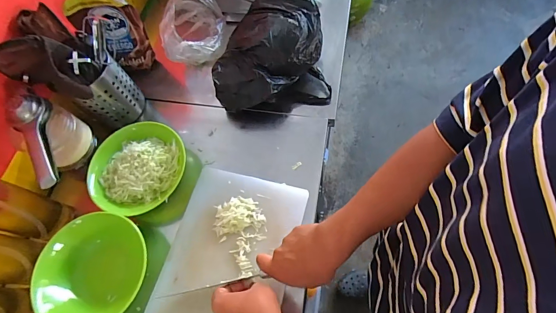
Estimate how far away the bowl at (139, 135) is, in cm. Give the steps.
Opposite edges: (88, 166), (185, 166)
Physical size ≈ 17.6 cm
Size in pixels = 185 - 88 = 97 px
Focal length ≈ 330 px
Depth = focal length × physical size / size in pixels = 330 × 17.6 / 97 = 59.9 cm
